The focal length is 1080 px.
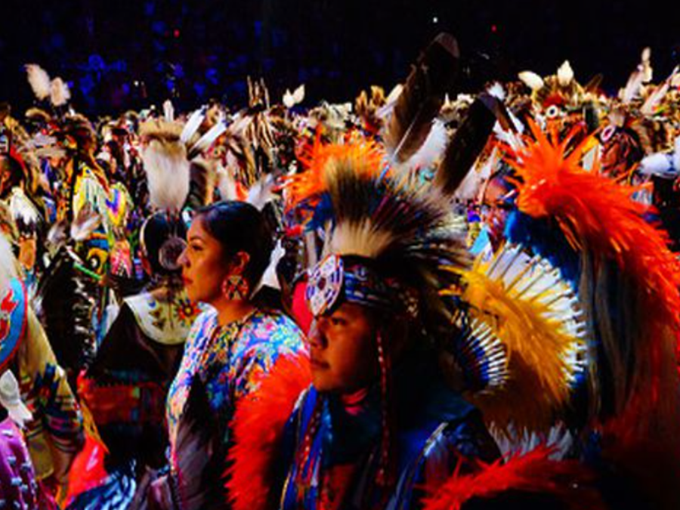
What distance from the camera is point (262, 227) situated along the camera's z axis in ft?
10.7

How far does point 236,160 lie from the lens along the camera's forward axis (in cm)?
811

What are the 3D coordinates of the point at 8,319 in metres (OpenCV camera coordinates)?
(-1.12, 0.22, 3.63)

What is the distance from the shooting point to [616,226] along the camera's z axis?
216 cm

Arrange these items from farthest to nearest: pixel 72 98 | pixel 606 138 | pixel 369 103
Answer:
pixel 72 98 > pixel 369 103 > pixel 606 138

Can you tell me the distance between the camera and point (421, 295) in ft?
6.71

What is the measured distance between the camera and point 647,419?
2165 mm

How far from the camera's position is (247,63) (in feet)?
78.8

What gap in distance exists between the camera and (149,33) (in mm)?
21237

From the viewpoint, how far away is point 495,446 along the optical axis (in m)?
1.92

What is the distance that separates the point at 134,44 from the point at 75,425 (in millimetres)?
17503

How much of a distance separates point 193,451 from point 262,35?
22.9 metres

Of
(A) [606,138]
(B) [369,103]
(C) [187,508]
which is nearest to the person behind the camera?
(C) [187,508]

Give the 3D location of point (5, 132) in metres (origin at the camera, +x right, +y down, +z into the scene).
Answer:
(-2.58, -0.95, 8.28)

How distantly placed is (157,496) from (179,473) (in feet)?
0.27

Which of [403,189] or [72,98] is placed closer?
[403,189]

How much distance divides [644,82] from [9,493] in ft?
26.8

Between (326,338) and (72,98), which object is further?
(72,98)

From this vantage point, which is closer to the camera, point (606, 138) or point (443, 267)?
point (443, 267)

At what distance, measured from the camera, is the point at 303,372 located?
7.67ft

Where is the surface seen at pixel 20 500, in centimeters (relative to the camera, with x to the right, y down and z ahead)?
(-89, 69, 300)

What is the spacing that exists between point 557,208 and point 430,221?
11.7 inches

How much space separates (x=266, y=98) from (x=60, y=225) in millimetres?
5577
